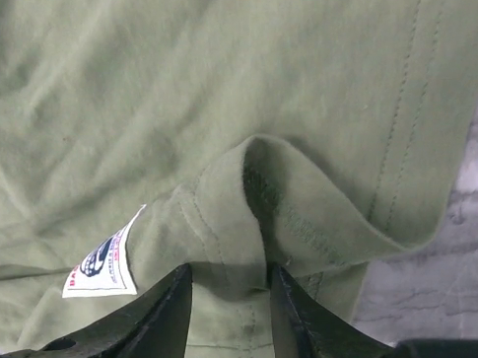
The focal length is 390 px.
end effector tip to the small white label distance: 50mm
lateral gap from the fingertips to the green cloth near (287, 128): 20mm right
